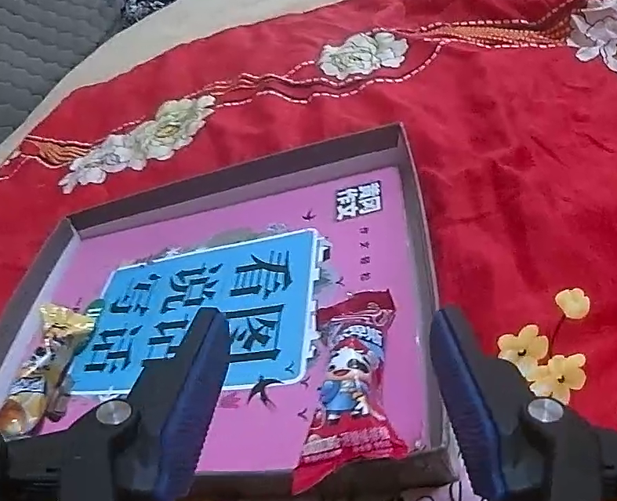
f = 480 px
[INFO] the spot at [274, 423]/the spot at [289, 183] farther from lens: spot at [289, 183]
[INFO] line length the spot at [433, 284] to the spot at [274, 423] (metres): 0.10
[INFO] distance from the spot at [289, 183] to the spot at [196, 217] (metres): 0.08
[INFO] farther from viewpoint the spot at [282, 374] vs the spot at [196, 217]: spot at [196, 217]
